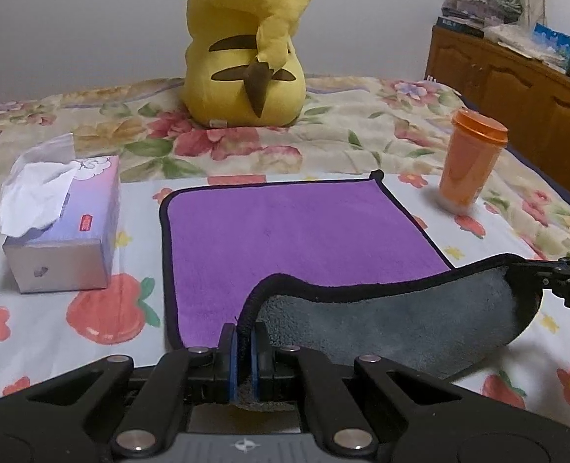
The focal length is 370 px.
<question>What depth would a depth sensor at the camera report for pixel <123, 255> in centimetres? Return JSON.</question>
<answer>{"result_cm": 32.6}</answer>
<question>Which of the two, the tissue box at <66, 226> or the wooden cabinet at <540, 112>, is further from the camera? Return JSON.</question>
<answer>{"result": "wooden cabinet"}</answer>
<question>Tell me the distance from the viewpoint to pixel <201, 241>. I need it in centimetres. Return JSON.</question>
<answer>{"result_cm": 35.4}</answer>
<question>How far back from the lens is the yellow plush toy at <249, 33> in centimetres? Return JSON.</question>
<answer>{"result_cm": 57.4}</answer>
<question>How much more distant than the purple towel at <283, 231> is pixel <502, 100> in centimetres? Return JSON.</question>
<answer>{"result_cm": 98.8}</answer>
